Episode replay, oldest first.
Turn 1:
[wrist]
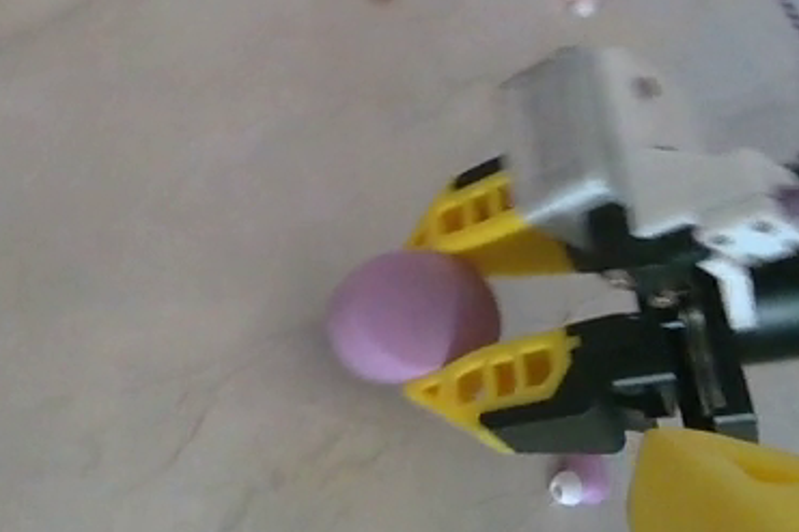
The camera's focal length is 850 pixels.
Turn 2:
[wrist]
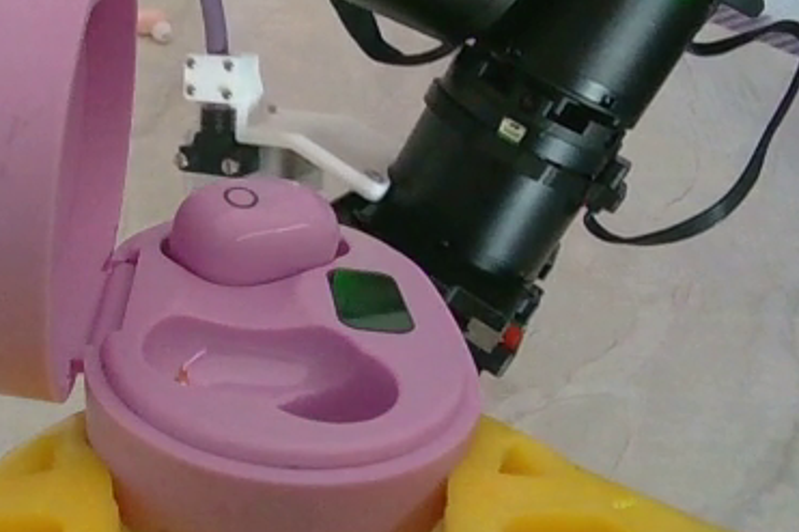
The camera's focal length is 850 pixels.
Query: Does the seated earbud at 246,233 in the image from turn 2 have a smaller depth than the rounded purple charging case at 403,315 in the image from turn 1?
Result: yes
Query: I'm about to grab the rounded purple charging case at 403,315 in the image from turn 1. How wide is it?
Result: 5.6cm
